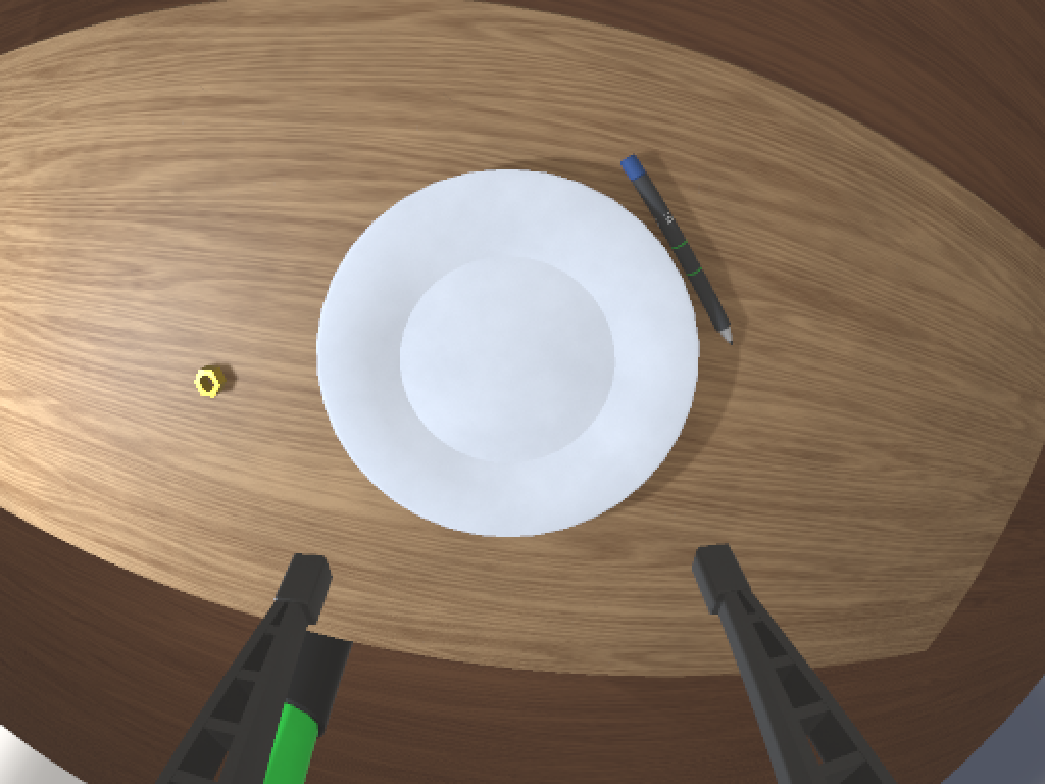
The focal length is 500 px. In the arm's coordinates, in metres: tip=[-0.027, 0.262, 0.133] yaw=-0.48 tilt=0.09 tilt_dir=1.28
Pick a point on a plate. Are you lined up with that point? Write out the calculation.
Plate: at (507, 354)
Going straight down, the gripper lands at: (512, 356)
Error right in the picture ≈ -0.003 m
Error up in the picture ≈ 0.002 m
Picture right, in the arm's axes = (cos(yaw), sin(yaw)) = (cos(-0.48), sin(-0.48)) = (0.887, -0.462)
Picture up, in the arm's axes = (-sin(yaw), cos(yaw)) = (0.462, 0.887)
Move = error right × picture right + error up × picture up = -0.003 × (0.887, -0.462) + 0.002 × (0.462, 0.887) = (-0.002, 0.003) m
Goal = tip + move = (-0.027, 0.262) + (-0.002, 0.003) = (-0.029, 0.265) m
Length of the move = √((-0.002)² + 0.003²) = 0.004 m
Lined up (within 0.02 m)? 0.004 < 0.02, so yes
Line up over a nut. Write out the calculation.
Nut: at (215, 376)
Going straight down, the gripper lands at: (512, 356)
Error right in the picture ≈ -0.203 m
Error up in the picture ≈ -0.008 m
Picture right, in the arm's axes = (cos(yaw), sin(yaw)) = (cos(-0.48), sin(-0.48)) = (0.887, -0.462)
Picture up, in the arm's axes = (-sin(yaw), cos(yaw)) = (0.462, 0.887)
Move = error right × picture right + error up × picture up = -0.203 × (0.887, -0.462) + (-0.008) × (0.462, 0.887) = (-0.184, 0.087) m
Goal = tip + move = (-0.027, 0.262) + (-0.184, 0.087) = (-0.211, 0.349) m
Length of the move = √((-0.184)² + 0.087²) = 0.204 m
Lined up already (within 0.02 m)? 0.204 ≥ 0.02, so no
